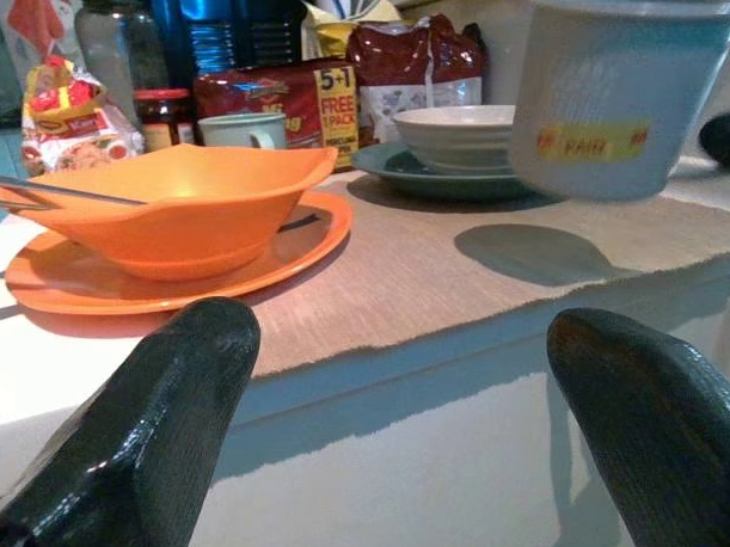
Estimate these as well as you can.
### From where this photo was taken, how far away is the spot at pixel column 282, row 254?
roughly 31.9 cm

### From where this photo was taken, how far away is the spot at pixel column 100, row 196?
roughly 29.8 cm

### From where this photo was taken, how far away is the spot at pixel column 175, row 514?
roughly 6.7 cm

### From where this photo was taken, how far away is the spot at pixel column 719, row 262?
roughly 31.2 cm

